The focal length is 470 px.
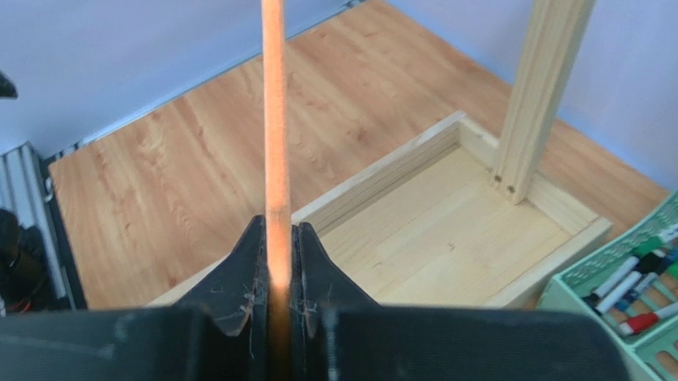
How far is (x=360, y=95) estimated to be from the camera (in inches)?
31.02

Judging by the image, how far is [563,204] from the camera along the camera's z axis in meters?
0.584

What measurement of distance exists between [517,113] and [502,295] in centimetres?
19.6

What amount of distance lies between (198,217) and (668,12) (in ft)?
2.017

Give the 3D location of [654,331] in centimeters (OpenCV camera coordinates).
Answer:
(31.1, 13.9, 50.8)

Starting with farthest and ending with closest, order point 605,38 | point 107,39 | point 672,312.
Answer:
point 107,39
point 605,38
point 672,312

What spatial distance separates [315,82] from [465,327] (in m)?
0.812

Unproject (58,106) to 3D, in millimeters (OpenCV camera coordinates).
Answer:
(-515, -155, 805)

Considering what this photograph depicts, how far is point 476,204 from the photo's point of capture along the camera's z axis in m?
0.637

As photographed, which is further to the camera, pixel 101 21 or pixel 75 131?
pixel 75 131

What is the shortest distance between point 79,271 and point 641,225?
0.696 meters

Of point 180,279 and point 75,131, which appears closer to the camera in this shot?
point 180,279

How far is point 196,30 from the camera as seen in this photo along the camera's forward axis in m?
0.862

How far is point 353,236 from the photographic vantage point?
0.629 meters

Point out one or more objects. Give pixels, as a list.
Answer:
- orange bar (271,133)

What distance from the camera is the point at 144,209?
69.8 centimetres

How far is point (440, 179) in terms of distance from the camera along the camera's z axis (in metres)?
0.666

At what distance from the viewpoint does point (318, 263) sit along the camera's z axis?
0.347 feet
